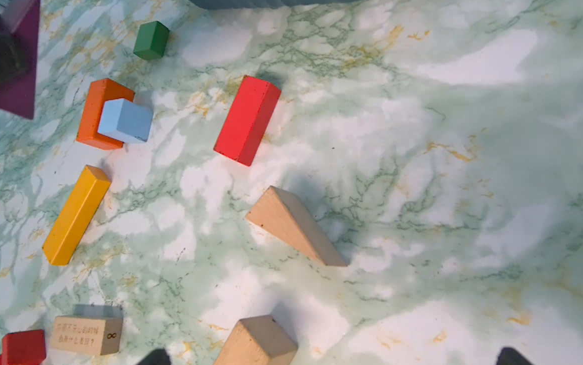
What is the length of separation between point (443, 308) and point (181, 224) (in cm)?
20.0

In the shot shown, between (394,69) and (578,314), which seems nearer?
(578,314)

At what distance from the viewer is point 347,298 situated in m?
0.193

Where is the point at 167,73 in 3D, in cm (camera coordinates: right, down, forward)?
(-11.7, -9.8, 33.5)

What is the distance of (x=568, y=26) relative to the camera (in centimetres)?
16.4

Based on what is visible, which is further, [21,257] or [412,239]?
[21,257]

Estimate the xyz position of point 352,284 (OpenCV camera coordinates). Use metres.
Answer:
(0.037, 0.055, 0.193)

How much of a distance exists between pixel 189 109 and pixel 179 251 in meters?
0.115

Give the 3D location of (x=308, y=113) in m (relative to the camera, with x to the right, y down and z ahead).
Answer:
(0.014, -0.046, 0.237)

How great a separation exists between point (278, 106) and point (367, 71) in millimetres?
71

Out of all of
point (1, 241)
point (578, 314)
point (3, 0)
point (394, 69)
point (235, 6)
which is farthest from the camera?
point (3, 0)

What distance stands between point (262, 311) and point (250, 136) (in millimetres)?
112

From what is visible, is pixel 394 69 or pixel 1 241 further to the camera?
pixel 1 241

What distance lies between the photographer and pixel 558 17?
0.547ft

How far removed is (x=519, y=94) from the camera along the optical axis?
0.553 feet

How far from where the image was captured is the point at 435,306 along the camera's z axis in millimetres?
168

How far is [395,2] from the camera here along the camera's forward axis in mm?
221

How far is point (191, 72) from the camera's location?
0.317 metres

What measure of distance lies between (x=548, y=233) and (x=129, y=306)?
0.964 feet

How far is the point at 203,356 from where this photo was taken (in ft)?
0.775

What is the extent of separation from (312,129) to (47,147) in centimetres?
36.0

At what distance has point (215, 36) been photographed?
0.311 metres

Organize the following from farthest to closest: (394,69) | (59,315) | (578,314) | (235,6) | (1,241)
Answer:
(1,241), (59,315), (235,6), (394,69), (578,314)
